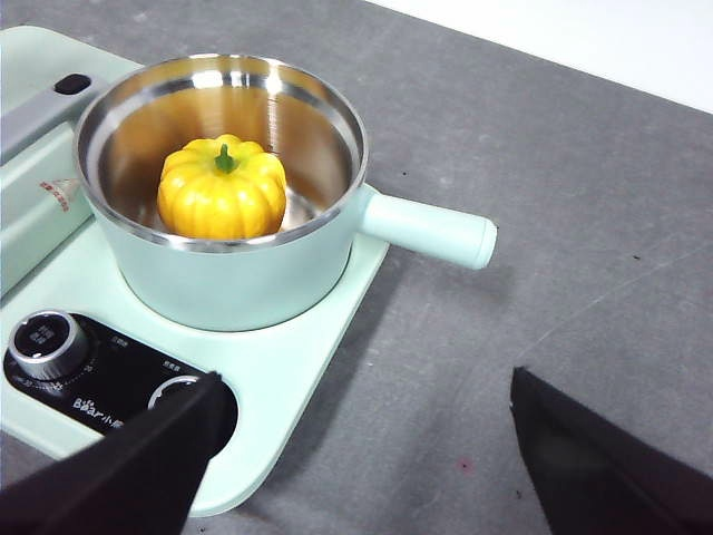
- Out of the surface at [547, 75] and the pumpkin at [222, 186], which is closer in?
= pumpkin at [222, 186]
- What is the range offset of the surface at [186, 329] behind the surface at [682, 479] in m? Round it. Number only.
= 0.23
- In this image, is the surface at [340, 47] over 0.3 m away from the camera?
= Yes
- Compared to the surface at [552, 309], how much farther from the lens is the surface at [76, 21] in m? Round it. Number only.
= 0.16
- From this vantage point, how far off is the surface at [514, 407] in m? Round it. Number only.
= 0.12
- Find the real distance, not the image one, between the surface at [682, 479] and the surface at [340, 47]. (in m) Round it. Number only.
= 0.62
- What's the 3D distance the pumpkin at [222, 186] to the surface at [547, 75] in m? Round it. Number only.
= 0.50
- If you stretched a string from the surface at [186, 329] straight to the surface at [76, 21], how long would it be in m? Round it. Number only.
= 0.48
